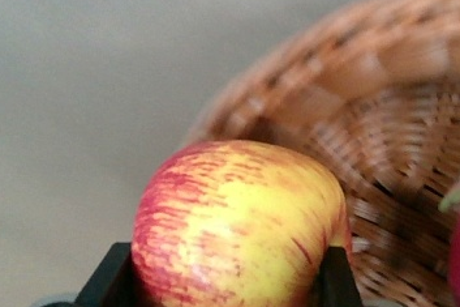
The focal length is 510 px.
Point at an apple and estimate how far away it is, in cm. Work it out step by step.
Position in the image: (239, 220)
Opposite edges: (132, 245), (314, 281)
Apparent size = √((314 − 132)² + (281 − 245)²) = 186 px
Actual size ≈ 5.2 cm
Distance from the camera = focal length × actual size ÷ apparent size = 510 × 5.2 ÷ 186 = 14.3 cm
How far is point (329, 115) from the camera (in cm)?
22.4
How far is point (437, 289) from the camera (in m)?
0.23
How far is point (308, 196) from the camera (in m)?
0.14
